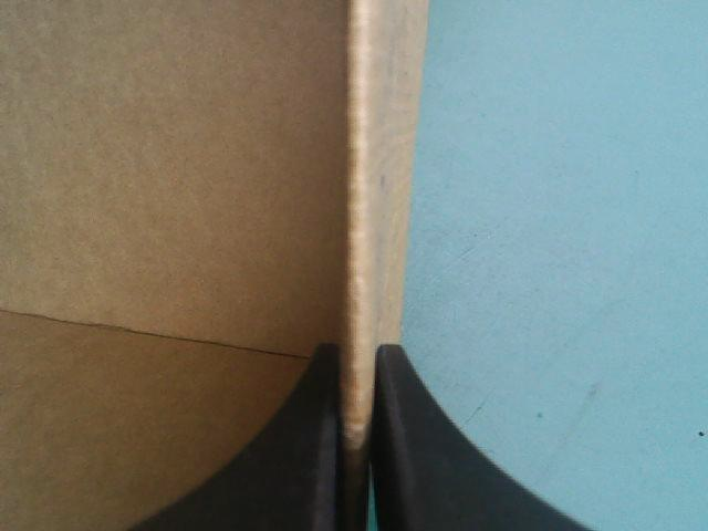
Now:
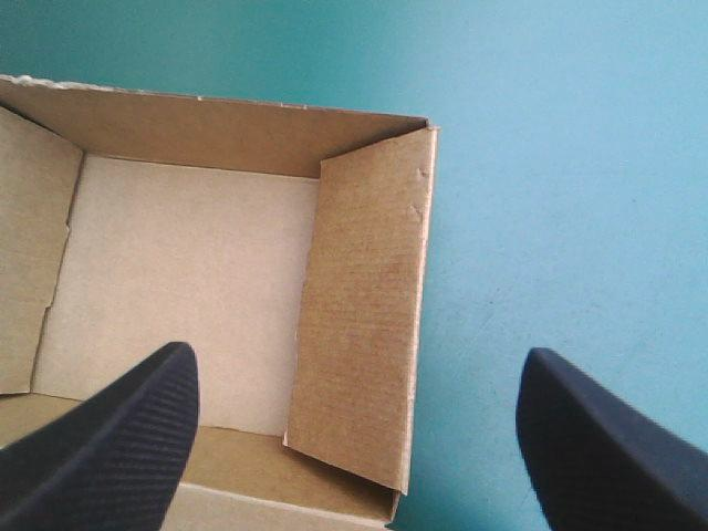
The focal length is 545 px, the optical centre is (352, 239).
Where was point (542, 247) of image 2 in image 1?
[538, 194]
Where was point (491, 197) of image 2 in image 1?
[502, 132]
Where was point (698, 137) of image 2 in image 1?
out of view
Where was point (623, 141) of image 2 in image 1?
[642, 111]
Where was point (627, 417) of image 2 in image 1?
on the gripper
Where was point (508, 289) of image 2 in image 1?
[495, 226]
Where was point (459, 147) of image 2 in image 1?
[484, 73]
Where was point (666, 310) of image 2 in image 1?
[638, 283]
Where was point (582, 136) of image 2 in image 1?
[605, 95]
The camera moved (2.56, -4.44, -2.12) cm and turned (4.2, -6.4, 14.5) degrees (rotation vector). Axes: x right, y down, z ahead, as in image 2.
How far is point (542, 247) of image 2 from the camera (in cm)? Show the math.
In image 1: (538, 194)
Lens distortion: small
Without the rotation = (538, 194) rotated by (-4.2, 6.4, -14.5) degrees = (594, 178)
Disparity in y = 178 - 247 = -69 px
Pixels from centre = 178 - 239 = -61 px
Depth = (focal length * move down - pixels from centre * move ahead) / disparity = (545 * (-4.44) - (-61) * (-2.12)) / (-69) = (-2419.8 - 129.32) / (-69) = -2549.12 / (-69) = 36.9 cm
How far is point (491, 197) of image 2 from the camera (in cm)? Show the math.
In image 1: (502, 132)
Lens distortion: small
Without the rotation = (502, 132) rotated by (-4.2, 6.4, -14.5) degrees = (539, 127)
Disparity in y = 127 - 197 = -70 px
Pixels from centre = 127 - 239 = -112 px
Depth = (focal length * move down - pixels from centre * move ahead) / disparity = (545 * (-4.44) - (-112) * (-2.12)) / (-70) = (-2419.8 - 237.44) / (-70) = -2657.24 / (-70) = 38.0 cm
